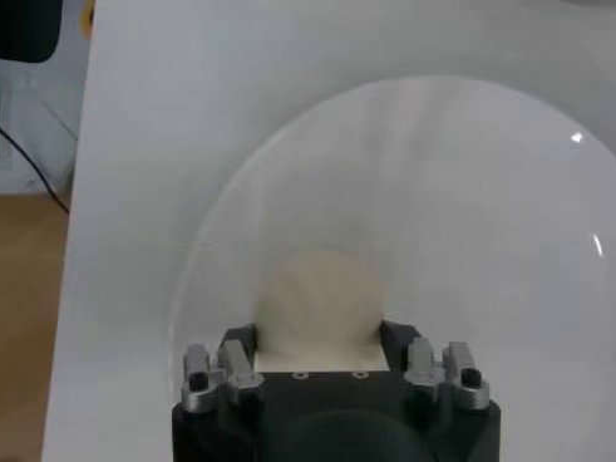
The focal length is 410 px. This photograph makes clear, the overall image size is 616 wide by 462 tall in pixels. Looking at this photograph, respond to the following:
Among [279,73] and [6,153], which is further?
[6,153]

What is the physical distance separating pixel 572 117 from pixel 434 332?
17.2cm

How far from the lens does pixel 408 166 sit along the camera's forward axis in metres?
0.248

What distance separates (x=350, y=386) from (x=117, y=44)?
222 mm

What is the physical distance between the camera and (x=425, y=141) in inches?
9.74

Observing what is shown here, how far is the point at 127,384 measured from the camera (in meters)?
0.231

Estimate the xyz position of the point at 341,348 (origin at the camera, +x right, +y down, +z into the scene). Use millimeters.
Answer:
(19, 65, 230)

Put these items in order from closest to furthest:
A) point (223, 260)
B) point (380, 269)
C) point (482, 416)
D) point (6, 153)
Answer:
point (482, 416), point (223, 260), point (380, 269), point (6, 153)

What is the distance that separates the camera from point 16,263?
91.4cm

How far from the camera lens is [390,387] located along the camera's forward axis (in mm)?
156

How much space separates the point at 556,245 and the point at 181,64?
257 mm

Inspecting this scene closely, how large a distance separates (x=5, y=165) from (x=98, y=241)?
2.106 ft

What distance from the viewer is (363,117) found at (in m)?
0.235

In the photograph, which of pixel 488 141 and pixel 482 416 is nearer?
pixel 482 416

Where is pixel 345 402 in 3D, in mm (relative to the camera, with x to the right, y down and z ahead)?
(13, 61, 145)

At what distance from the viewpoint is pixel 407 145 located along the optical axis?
9.67 inches

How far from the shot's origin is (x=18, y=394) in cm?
91.0

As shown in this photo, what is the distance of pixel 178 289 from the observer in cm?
21.7

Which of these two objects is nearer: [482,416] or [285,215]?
[482,416]

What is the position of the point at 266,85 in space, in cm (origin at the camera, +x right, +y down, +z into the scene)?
(-2.5, -8.6, 24.7)

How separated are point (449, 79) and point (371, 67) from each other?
0.048 metres

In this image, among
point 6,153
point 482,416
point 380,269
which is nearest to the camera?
point 482,416

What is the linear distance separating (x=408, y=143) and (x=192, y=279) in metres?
0.146
